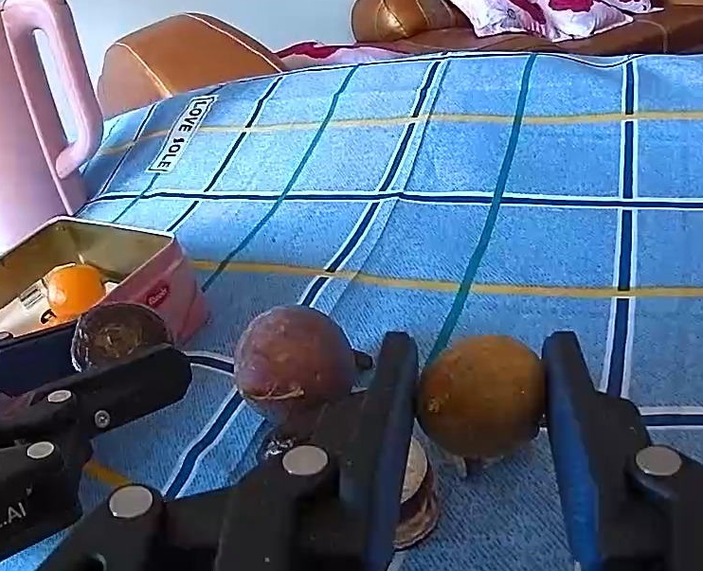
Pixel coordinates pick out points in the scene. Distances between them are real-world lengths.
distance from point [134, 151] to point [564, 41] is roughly 2.04 m
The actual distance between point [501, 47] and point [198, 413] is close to 2.01 m.
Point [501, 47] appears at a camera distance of 1.94 m.
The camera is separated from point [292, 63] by 1.38 m.
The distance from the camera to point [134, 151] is 0.54 m.
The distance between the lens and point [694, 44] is 2.30 m.
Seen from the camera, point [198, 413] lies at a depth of 0.25 m.
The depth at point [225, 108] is 0.51 m.
